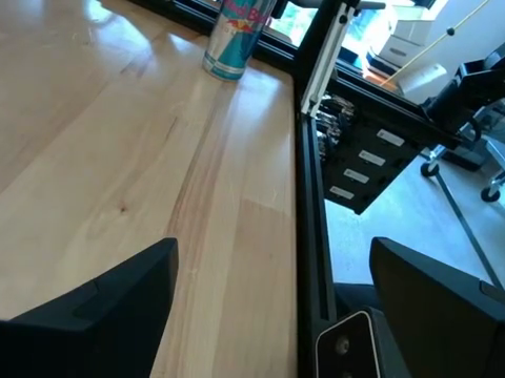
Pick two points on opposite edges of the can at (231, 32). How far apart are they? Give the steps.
Real size ≈ 4.7 cm
Opposite edges: (216, 25), (255, 43)
Size in the image = √((255 - 216)² + (43 - 25)²) = 43 px
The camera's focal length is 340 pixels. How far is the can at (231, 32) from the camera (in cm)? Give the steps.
Depth = focal length · real size / size in the image = 340 · 4.7 / 43 = 37.2 cm
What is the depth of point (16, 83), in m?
0.259
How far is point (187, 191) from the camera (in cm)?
25.2
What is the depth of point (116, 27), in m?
0.387
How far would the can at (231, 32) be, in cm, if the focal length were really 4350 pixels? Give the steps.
Depth = focal length · real size / size in the image = 4350 · 4.7 / 43 = 475.5 cm
